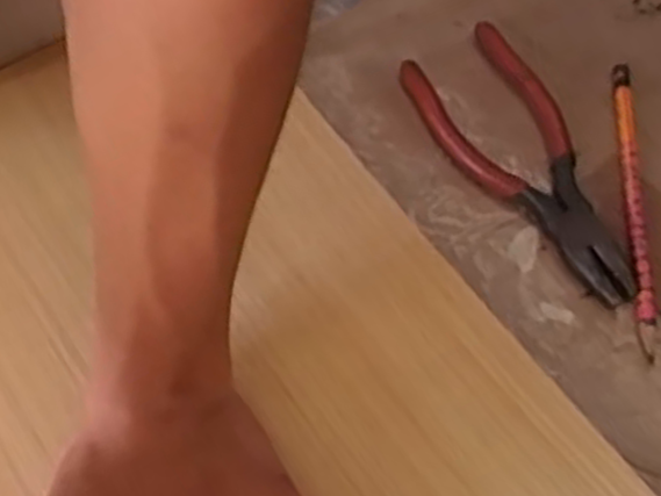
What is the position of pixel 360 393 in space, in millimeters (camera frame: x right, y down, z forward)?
(13, 63, 387)

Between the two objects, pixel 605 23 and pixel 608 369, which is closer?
pixel 608 369

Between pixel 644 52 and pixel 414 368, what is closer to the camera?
pixel 414 368

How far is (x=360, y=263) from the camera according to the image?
0.415 m

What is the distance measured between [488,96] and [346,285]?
140 mm

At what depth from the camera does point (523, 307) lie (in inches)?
16.56

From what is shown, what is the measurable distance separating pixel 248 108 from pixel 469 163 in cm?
21.1

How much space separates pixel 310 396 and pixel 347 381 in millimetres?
18

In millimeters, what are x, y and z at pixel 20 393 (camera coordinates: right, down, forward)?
(-135, 63, 379)

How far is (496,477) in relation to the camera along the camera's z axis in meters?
0.371

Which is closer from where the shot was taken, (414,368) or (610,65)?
(414,368)

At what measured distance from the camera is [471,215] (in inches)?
17.38

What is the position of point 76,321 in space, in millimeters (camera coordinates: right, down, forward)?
(-116, 33, 394)

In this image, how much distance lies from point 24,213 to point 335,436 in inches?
7.16

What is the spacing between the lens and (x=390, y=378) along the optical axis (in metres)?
0.391

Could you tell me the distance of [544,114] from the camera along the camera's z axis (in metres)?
0.454

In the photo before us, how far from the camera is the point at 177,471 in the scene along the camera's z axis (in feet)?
1.080

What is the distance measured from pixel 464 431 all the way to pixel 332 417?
0.182 feet

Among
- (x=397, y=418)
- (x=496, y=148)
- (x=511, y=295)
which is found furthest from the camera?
(x=496, y=148)

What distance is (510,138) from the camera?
46.2cm

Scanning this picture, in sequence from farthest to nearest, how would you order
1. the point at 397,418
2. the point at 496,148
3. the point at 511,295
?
the point at 496,148, the point at 511,295, the point at 397,418

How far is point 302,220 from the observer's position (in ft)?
1.382
